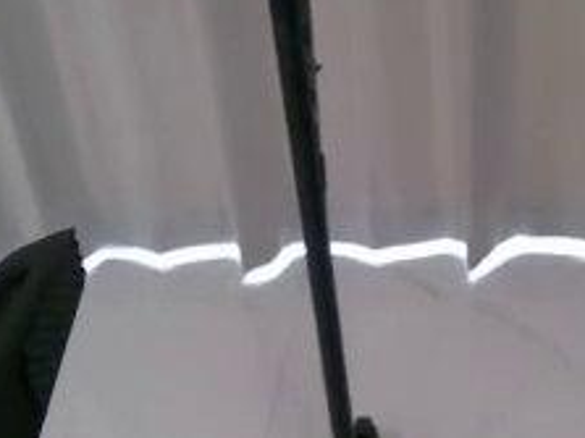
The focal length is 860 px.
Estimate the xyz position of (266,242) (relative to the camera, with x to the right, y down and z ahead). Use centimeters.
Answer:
(-4.5, 4.6, 158.7)

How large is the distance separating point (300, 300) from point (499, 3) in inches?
23.42

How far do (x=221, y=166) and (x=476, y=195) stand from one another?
0.45 m

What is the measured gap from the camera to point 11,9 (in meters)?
1.46

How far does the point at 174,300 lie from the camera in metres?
1.55

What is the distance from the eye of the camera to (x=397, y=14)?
4.561 ft

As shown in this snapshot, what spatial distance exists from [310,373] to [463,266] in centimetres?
38.8

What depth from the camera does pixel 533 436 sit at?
114.1cm

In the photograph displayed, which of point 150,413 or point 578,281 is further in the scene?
point 578,281

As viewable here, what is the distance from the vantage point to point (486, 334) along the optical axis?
4.442 ft

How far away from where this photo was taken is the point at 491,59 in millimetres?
1398

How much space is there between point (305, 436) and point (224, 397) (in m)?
0.16

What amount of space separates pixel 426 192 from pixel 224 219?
1.230ft

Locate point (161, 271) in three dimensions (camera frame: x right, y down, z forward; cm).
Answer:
(-24.5, 10.2, 164.2)

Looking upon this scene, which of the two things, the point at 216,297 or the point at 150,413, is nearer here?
the point at 150,413

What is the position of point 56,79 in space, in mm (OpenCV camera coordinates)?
(-406, -239, 1529)

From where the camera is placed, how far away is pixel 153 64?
1.49 meters

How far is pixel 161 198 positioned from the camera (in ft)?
5.35

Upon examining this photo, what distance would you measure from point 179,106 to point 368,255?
43.6cm

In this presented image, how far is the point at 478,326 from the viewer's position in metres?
1.38
